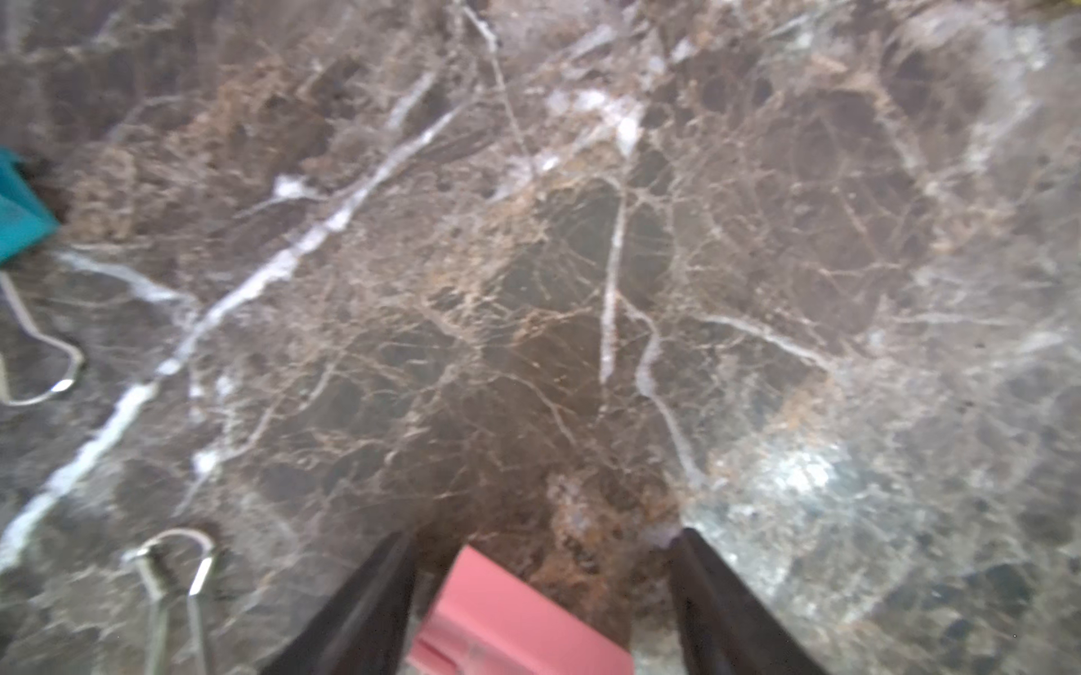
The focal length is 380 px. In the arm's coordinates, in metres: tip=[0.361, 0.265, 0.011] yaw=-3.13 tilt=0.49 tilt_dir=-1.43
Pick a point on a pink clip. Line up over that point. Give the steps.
Pink clip: at (509, 612)
Spot straight below the gripper: (539, 546)
Error right in the picture ≈ -0.006 m
Error up in the picture ≈ -0.009 m
Picture right, in the arm's axes = (cos(yaw), sin(yaw)) = (cos(-3.13), sin(-3.13)) = (-1.000, -0.012)
Picture up, in the arm's axes = (-sin(yaw), cos(yaw)) = (0.012, -1.000)
Move = error right × picture right + error up × picture up = -0.006 × (-1.000, -0.012) + (-0.009) × (0.012, -1.000) = (0.006, 0.009) m
New position = tip + move = (0.361, 0.265) + (0.006, 0.009) = (0.367, 0.274) m
Distance to move = √(0.006² + 0.009²) = 0.011 m
Lined up before the move (within 0.02 m)? 0.011 < 0.02, so yes
